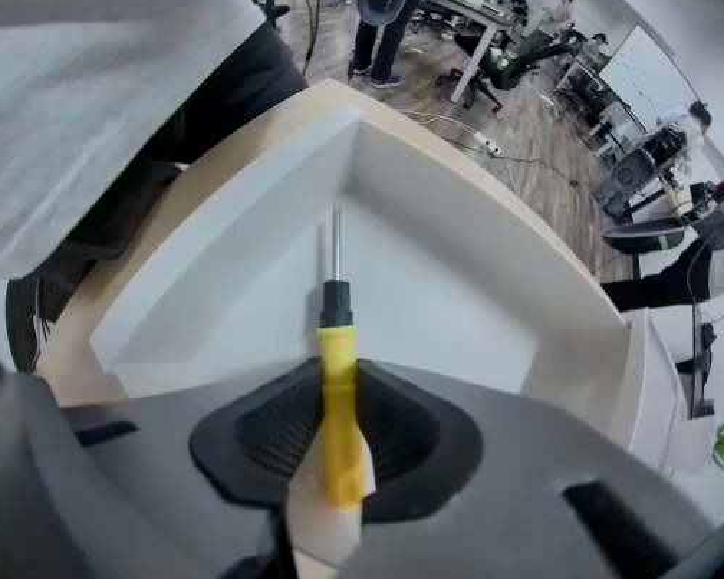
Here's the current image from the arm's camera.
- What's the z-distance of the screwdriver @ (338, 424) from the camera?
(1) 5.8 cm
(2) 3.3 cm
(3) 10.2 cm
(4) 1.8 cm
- (3) 10.2 cm
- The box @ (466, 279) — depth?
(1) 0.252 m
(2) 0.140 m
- (2) 0.140 m
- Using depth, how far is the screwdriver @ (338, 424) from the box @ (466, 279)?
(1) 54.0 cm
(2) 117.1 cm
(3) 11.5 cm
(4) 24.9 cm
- (3) 11.5 cm
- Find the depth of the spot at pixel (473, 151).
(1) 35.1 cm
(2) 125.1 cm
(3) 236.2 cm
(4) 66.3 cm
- (2) 125.1 cm
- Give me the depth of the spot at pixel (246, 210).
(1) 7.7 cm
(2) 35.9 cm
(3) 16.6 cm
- (1) 7.7 cm
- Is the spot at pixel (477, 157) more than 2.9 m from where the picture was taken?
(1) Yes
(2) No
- (2) No
